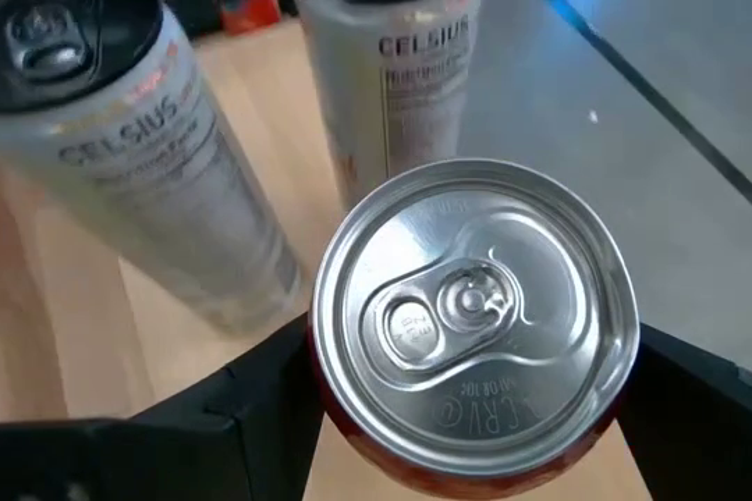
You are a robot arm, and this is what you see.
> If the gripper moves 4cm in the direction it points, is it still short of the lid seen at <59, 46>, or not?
no
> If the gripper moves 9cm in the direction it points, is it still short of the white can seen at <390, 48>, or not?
no
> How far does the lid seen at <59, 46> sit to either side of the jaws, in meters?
For the lid seen at <59, 46>: 0.097m to the left.
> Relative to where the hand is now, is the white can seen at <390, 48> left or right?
I'd say left.
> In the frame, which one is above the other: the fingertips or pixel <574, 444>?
In the frame, the fingertips are above pixel <574, 444>.
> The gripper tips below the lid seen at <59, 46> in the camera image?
Yes.
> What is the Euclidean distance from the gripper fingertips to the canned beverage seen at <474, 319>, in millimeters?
29mm.
